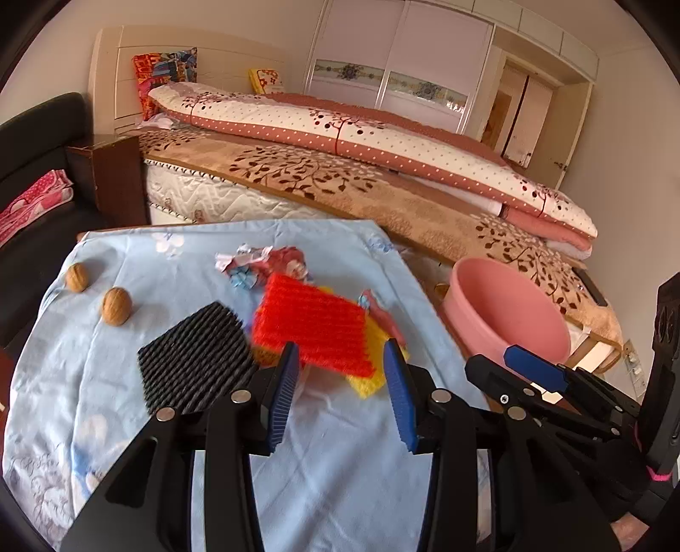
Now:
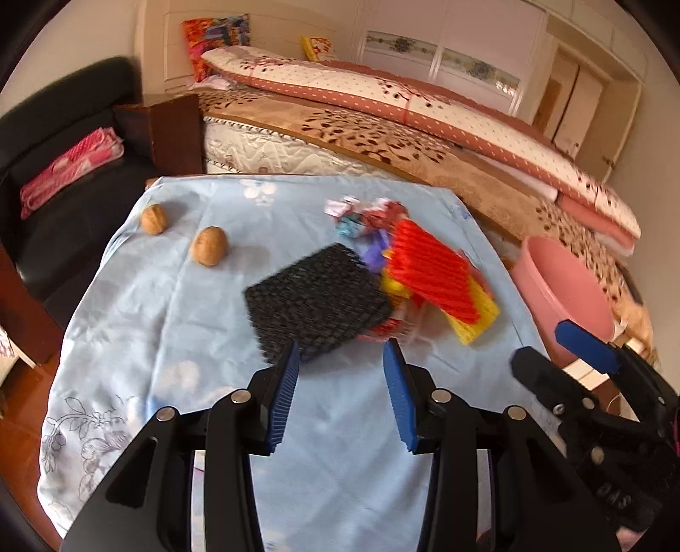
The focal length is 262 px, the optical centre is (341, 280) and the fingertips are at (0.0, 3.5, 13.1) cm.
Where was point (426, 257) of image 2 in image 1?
[301, 313]
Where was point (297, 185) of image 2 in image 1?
[206, 235]
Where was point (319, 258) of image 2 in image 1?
[198, 318]
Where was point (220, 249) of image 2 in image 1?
[124, 310]
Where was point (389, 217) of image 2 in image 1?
[274, 267]
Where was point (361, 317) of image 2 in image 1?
[227, 381]
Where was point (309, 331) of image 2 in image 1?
[183, 394]
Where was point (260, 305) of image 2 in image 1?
[148, 366]
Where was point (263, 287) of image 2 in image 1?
[152, 349]
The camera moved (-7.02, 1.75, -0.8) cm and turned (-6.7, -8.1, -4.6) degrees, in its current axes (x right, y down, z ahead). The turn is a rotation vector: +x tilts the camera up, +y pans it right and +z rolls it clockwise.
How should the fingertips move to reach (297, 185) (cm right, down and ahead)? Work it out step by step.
Match in image 1: (206, 235)
Lens distortion: too large to triangulate
Estimated depth ≈ 33.3 cm
Right of the camera ≈ -5.8 cm
Down from the camera ≈ -12.7 cm
From the fingertips = (right, down, depth) - fingertips = (-5.8, -12.7, 33.3) - (0.0, 3.5, 13.1) = (-5.8, -16.2, 20.2) cm
If I closed now, would that point be between the fingertips? no
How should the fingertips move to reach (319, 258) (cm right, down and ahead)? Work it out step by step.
Match in image 1: (198, 318)
Lens distortion: too large to triangulate
Estimated depth ≈ 21.0 cm
Right of the camera = (x - centre x) × depth / focal length = (319 - 341) × 21.0 / 262 = -1.8 cm
Down from the camera = (y - centre y) × depth / focal length = (258 - 280) × 21.0 / 262 = -1.8 cm
From the fingertips = (right, down, depth) - fingertips = (-1.8, -1.8, 21.0) - (0.0, 3.5, 13.1) = (-1.8, -5.3, 7.9) cm
If I closed now, would that point be between the fingertips? no
